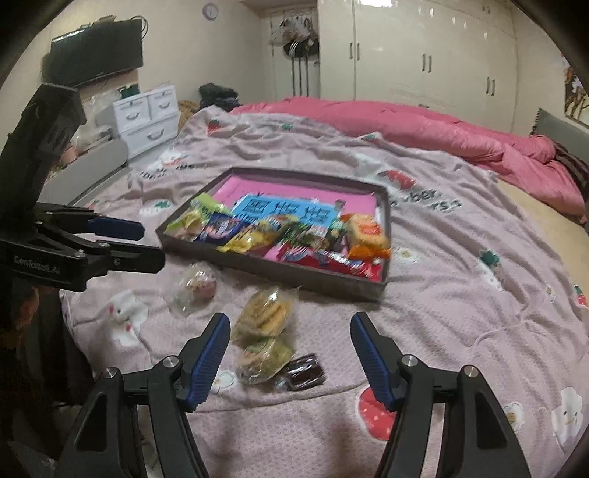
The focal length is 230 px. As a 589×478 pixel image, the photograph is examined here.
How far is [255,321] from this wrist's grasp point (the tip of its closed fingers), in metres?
0.059

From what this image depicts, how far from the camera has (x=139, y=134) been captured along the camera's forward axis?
1.067 metres

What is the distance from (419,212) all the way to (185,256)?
0.360 m

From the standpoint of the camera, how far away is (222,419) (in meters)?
0.143

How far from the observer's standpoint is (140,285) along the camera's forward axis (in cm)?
24.4

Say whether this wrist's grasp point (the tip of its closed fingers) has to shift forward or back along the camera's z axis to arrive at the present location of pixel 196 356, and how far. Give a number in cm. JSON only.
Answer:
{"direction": "back", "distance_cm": 5.0}

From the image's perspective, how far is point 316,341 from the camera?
19.7cm

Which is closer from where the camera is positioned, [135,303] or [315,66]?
[135,303]

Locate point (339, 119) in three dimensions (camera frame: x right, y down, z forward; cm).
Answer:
(16.0, -46.6, 64.9)

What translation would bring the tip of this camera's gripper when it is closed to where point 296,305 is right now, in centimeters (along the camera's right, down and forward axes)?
(0.4, 1.3, 10.0)

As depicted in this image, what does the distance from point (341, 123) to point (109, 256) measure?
0.750 m

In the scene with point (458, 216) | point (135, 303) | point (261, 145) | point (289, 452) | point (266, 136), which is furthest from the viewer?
point (266, 136)

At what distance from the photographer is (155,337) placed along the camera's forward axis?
0.637 feet

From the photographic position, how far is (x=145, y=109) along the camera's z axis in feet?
3.366

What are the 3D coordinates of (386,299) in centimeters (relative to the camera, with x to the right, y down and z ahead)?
(10.0, 4.5, 22.2)

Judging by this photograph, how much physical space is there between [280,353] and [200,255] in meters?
0.166

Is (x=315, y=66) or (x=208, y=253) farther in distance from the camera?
(x=315, y=66)

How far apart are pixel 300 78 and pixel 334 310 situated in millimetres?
3507

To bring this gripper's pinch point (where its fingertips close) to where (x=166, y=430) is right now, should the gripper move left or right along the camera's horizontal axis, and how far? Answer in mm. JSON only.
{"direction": "left", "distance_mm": 37}

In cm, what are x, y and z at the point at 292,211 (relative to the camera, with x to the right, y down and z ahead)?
(0.0, -7.1, 34.8)

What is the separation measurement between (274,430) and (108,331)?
0.716 feet

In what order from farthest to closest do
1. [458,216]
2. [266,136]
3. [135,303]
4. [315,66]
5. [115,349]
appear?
[315,66]
[266,136]
[458,216]
[135,303]
[115,349]

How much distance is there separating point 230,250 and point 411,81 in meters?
2.728

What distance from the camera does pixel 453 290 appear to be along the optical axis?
21.3 centimetres

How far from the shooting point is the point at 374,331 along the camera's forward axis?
98mm

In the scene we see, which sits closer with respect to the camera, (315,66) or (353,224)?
(353,224)

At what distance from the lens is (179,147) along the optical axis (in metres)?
0.630
